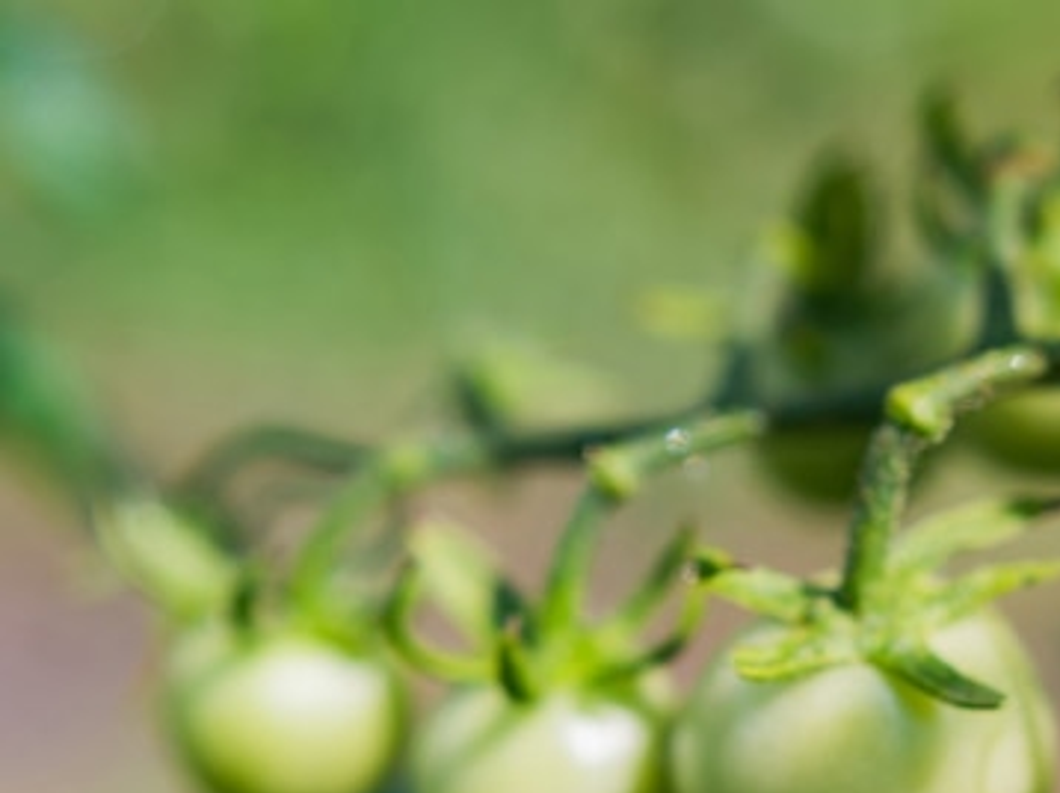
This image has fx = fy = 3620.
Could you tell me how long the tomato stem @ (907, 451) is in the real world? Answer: Along its longest axis, the tomato stem @ (907, 451) measures 0.021 m.
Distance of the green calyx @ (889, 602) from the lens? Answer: The green calyx @ (889, 602) has a depth from the camera of 0.259 m.
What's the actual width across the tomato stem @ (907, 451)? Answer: The breadth of the tomato stem @ (907, 451) is about 0.004 m.
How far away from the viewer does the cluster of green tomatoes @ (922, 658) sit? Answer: In this image, the depth of the cluster of green tomatoes @ (922, 658) is roughly 0.255 m.
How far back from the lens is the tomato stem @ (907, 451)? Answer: The distance from the camera to the tomato stem @ (907, 451) is 0.253 m.
